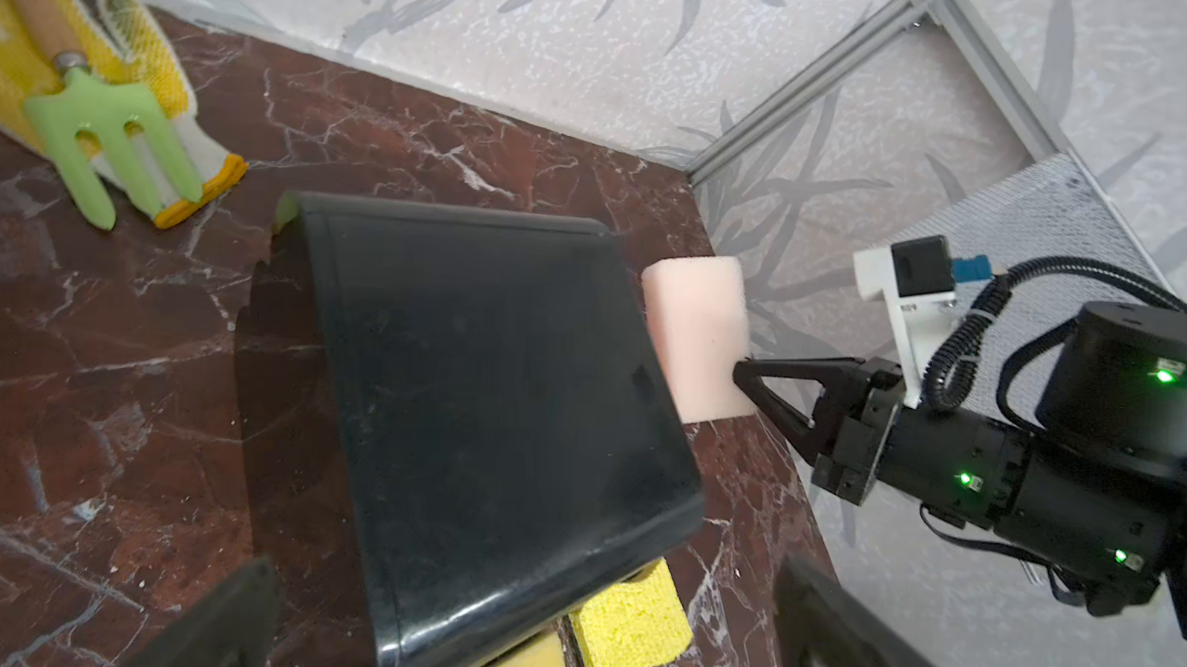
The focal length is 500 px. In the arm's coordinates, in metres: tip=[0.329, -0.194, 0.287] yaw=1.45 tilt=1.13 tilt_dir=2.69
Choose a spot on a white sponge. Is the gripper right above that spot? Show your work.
White sponge: at (695, 304)
Where the gripper would land: (356, 604)
Gap right in the picture ≈ 0.227 m
Gap up in the picture ≈ 0.186 m
Picture right, in the arm's axes = (cos(yaw), sin(yaw)) = (cos(1.45), sin(1.45)) = (0.121, 0.993)
Picture up, in the arm's axes = (-sin(yaw), cos(yaw)) = (-0.993, 0.121)
Move = gap right * picture right + gap up * picture up = 0.227 * (0.121, 0.993) + 0.186 * (-0.993, 0.121) = (-0.157, 0.248) m
Goal = tip + move = (0.329, -0.194) + (-0.157, 0.248) = (0.172, 0.054) m
Distance to move = sqrt((-0.157)^2 + 0.248^2) = 0.294 m
Lined up (within 0.02 m)? 0.294 >= 0.02, so no
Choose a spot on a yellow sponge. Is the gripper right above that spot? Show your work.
Yellow sponge: at (631, 625)
Where the gripper would land: (356, 604)
Gap right in the picture ≈ 0.281 m
Gap up in the picture ≈ -0.003 m
Picture right, in the arm's axes = (cos(yaw), sin(yaw)) = (cos(1.45), sin(1.45)) = (0.121, 0.993)
Picture up, in the arm's axes = (-sin(yaw), cos(yaw)) = (-0.993, 0.121)
Move = gap right * picture right + gap up * picture up = 0.281 * (0.121, 0.993) + (-0.003) * (-0.993, 0.121) = (0.037, 0.279) m
Goal = tip + move = (0.329, -0.194) + (0.037, 0.279) = (0.366, 0.085) m
Distance to move = sqrt(0.037^2 + 0.279^2) = 0.281 m
Lined up (within 0.02 m)? 0.281 >= 0.02, so no
